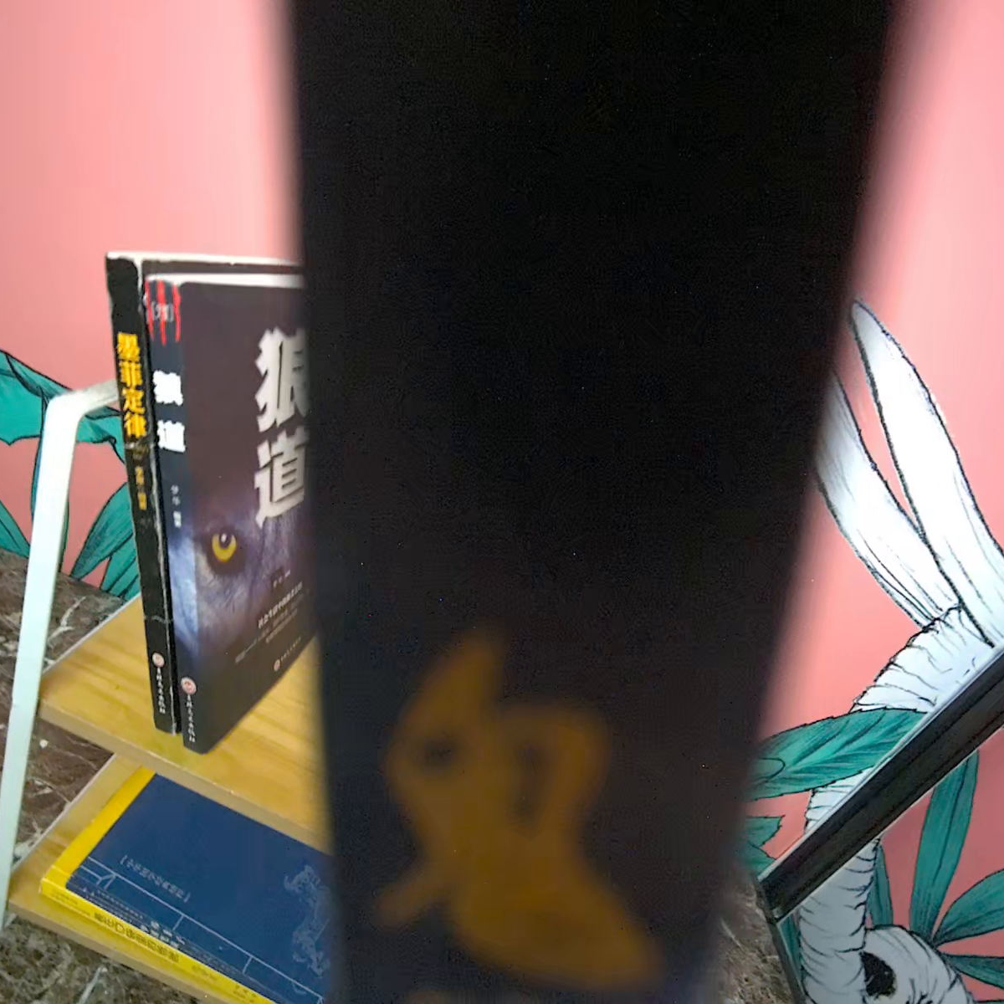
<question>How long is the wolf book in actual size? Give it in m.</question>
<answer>0.211</answer>
